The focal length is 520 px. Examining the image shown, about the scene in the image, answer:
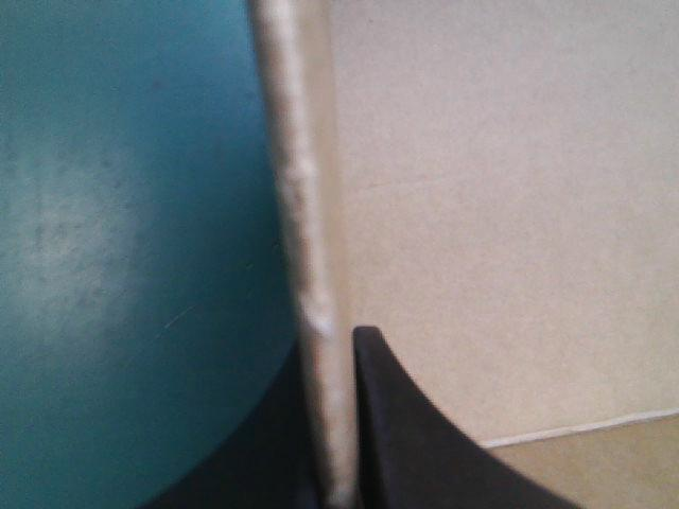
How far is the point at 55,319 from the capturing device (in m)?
0.218

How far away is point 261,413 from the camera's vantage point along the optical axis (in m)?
0.082

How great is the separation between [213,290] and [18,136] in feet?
0.315

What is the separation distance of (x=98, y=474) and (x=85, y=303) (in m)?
0.077

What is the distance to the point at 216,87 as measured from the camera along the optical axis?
0.678ft

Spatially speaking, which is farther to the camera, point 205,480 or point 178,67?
point 178,67

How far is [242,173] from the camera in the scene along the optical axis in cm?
21.2

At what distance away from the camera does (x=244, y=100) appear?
0.208 m

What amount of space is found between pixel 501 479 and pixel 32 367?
21.7cm

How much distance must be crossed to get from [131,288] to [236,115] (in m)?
0.084

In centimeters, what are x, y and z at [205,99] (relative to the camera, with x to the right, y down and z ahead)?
(-5.1, -5.1, 20.7)

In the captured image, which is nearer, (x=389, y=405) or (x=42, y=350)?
(x=389, y=405)

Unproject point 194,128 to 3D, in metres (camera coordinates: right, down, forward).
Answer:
(-0.056, -0.040, 0.209)

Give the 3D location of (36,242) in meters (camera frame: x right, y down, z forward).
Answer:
(-0.120, 0.006, 0.213)

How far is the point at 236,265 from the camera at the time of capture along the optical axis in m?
0.218

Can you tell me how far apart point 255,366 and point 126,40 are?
0.141 meters

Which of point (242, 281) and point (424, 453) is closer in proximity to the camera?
point (424, 453)

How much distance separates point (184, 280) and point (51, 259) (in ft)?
0.174

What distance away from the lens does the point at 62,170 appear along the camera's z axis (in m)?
0.209

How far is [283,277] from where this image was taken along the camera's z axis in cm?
22.1

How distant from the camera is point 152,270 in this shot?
0.712 feet
